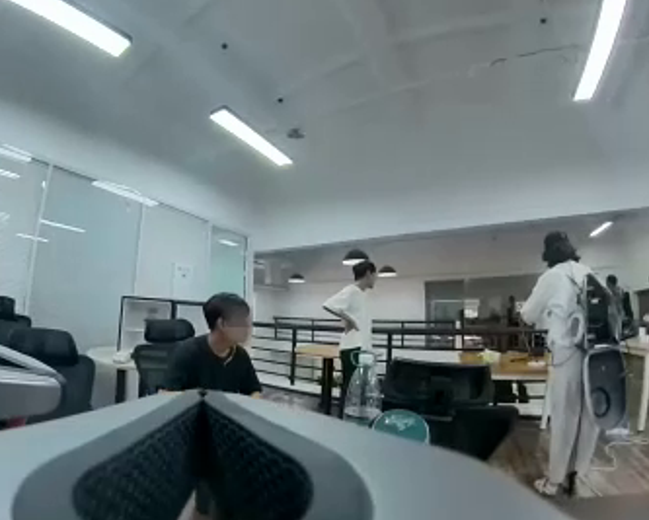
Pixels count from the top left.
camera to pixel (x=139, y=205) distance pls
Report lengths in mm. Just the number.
2715
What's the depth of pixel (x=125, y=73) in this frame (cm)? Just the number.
226
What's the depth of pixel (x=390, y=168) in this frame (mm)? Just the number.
4184
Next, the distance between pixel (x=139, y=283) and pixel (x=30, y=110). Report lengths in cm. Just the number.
209
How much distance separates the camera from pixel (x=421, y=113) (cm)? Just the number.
379
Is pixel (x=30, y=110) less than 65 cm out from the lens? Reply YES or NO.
NO
